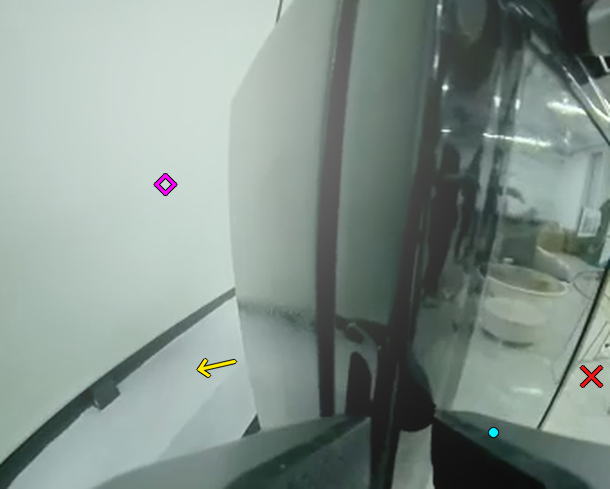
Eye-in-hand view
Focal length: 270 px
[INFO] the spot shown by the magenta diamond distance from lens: 807 mm.
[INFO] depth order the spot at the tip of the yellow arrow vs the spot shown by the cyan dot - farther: The spot at the tip of the yellow arrow.
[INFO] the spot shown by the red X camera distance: 1012 mm.
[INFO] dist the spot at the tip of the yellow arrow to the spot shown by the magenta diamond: 555 mm.
